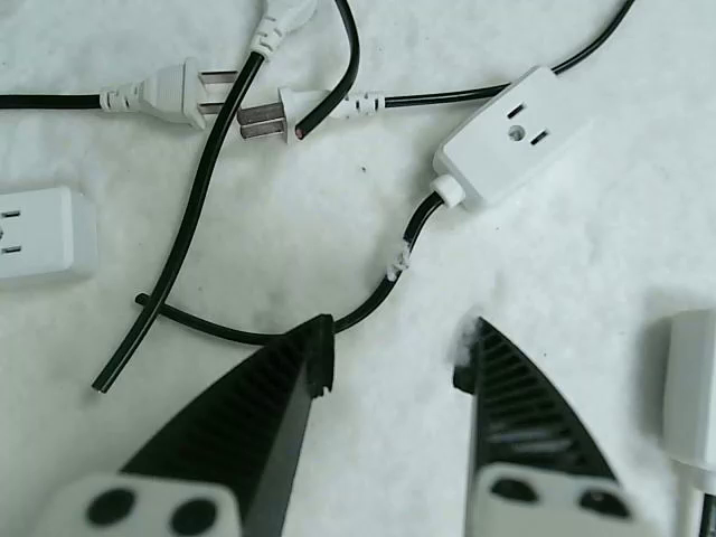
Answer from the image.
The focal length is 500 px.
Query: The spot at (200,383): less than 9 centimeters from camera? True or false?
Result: false
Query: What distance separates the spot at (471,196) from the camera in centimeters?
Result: 17.4 centimeters
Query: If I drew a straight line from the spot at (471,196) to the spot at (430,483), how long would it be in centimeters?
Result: 9.7 centimeters
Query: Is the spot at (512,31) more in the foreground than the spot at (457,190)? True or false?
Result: false
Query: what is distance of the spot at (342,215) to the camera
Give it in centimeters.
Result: 18.6 centimeters
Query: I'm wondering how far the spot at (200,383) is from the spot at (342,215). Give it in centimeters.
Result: 7.7 centimeters
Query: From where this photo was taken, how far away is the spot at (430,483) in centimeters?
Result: 16.7 centimeters
